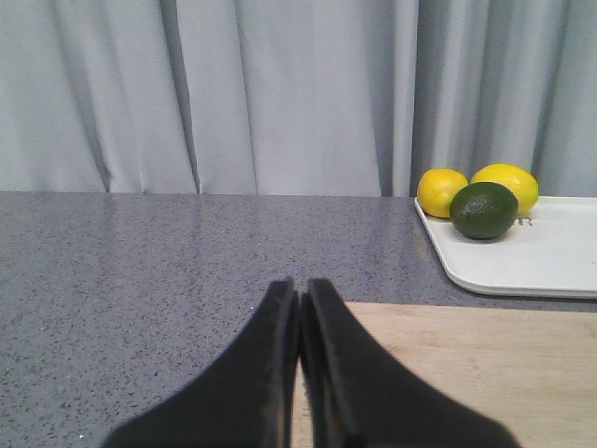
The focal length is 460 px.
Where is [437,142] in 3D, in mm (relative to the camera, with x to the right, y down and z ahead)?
(209, -92, 692)

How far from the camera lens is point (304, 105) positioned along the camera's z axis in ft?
2.15

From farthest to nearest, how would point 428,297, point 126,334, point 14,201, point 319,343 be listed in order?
point 14,201
point 428,297
point 126,334
point 319,343

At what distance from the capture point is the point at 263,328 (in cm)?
9.2

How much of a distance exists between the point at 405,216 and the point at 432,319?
267mm

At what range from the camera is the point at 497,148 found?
0.69m

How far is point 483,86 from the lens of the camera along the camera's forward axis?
2.242ft

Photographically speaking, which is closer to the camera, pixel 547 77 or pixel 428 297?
pixel 428 297

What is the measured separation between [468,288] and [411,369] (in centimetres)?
14.6

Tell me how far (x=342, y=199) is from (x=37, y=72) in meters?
0.46

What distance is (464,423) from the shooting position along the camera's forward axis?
0.200ft

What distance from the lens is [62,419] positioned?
0.28m

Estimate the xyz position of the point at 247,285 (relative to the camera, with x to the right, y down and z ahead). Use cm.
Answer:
(-5.0, 7.9, 43.9)

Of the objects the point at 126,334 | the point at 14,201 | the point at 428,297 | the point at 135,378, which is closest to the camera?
the point at 135,378

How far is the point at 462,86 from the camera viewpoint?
26.01 inches

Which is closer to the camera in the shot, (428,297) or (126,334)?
(126,334)

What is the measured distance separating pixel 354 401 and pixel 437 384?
0.26 meters

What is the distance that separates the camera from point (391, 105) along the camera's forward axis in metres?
0.67

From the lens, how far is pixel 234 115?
2.142 feet

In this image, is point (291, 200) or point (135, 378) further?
point (291, 200)

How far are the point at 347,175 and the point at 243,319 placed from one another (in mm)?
352

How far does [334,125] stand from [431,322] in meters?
0.37

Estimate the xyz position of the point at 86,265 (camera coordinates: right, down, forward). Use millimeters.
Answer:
(-222, 65, 479)
